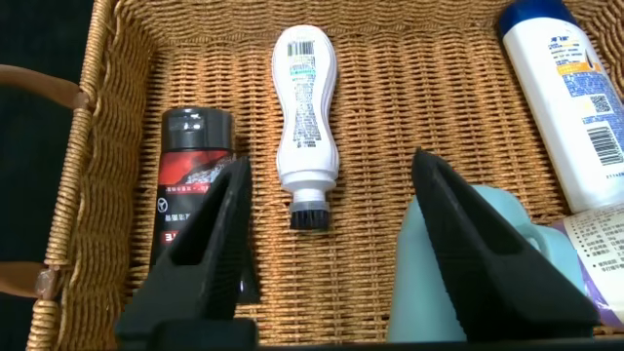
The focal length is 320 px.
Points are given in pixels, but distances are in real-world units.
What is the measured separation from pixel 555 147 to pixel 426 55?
0.393 ft

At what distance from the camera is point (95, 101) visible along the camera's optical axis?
0.650 feet

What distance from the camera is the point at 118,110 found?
22.0 cm

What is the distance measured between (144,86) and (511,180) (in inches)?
11.65

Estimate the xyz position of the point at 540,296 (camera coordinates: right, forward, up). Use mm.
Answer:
(50, 67, -26)

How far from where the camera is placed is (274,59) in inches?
9.62

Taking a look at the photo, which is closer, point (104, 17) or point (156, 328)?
point (156, 328)

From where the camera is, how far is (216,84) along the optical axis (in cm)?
26.2

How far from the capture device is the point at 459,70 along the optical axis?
0.26 m

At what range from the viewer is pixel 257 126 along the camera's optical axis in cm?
25.2

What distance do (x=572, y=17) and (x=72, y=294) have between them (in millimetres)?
382

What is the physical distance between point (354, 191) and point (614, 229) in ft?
0.48

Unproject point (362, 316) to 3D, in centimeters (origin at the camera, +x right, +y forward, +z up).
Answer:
(3.7, 20.9, -9.5)

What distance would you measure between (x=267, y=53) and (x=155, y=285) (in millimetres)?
237

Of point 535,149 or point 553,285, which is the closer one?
point 553,285

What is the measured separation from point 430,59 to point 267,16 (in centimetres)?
14.0

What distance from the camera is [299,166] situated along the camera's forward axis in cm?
21.1

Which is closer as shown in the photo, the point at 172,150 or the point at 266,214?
the point at 172,150

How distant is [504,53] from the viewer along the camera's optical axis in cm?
26.4

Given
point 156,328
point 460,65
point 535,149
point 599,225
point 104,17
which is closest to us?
point 156,328

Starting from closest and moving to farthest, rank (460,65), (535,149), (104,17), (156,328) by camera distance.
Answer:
1. (156,328)
2. (104,17)
3. (535,149)
4. (460,65)

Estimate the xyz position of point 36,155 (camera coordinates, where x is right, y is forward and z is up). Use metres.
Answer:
(-0.218, 0.252, 0.015)

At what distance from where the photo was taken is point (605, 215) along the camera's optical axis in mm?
183
